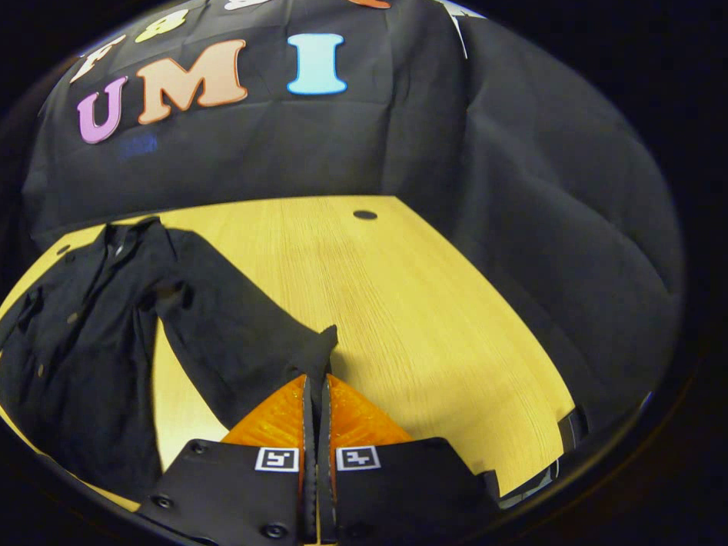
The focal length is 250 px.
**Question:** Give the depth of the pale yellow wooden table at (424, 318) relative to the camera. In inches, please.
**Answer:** 11.1

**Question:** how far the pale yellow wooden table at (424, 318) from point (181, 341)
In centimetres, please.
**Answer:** 26.7

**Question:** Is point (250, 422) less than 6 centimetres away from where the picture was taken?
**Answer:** no

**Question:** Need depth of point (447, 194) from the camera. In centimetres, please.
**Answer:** 78.8

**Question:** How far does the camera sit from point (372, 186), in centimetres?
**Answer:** 73.2

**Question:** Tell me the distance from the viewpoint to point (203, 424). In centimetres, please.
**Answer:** 13.5

